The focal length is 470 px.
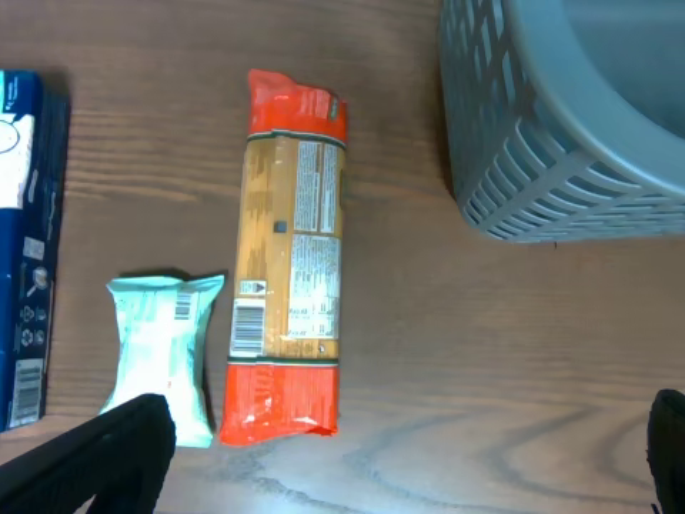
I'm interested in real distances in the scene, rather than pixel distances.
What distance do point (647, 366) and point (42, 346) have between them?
498 millimetres

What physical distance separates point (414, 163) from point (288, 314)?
17.6cm

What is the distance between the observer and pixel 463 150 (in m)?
0.33

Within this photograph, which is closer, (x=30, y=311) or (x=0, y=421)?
(x=0, y=421)

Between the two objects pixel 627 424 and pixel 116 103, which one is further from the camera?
pixel 116 103

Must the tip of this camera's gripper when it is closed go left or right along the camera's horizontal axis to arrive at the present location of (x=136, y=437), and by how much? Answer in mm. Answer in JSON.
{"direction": "left", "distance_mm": 44}

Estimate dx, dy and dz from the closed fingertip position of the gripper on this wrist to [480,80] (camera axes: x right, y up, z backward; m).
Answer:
(0.069, 0.134, -0.161)

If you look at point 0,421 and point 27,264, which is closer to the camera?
point 0,421

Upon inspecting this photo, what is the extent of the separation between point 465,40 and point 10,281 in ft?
1.13

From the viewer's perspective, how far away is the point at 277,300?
0.36 meters

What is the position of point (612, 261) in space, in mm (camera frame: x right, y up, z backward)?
(248, -5, -401)

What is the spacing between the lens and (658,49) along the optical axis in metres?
0.42

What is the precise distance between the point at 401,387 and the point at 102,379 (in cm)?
23.7

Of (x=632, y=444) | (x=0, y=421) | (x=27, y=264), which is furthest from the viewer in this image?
(x=27, y=264)

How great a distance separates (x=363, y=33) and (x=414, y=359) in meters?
0.31

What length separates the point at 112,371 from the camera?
15.10 inches

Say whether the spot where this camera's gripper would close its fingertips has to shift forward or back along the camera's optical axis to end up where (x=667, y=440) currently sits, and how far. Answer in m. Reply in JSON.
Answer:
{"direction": "back", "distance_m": 0.027}

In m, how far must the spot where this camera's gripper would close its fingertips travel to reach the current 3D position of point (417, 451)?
0.31

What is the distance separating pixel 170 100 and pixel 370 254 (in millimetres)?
223

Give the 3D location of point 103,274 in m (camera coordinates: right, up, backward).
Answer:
(-0.193, -0.015, -0.397)

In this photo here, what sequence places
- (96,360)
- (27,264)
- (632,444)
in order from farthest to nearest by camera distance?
(96,360) > (27,264) > (632,444)

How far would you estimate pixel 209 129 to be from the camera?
421 mm

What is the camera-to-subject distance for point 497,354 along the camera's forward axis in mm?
386

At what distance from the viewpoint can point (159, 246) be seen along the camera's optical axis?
1.318 ft

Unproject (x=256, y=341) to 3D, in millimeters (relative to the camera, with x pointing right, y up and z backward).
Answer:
(-64, -64, -358)

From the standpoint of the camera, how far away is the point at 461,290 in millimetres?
396

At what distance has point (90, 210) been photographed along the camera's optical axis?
407mm
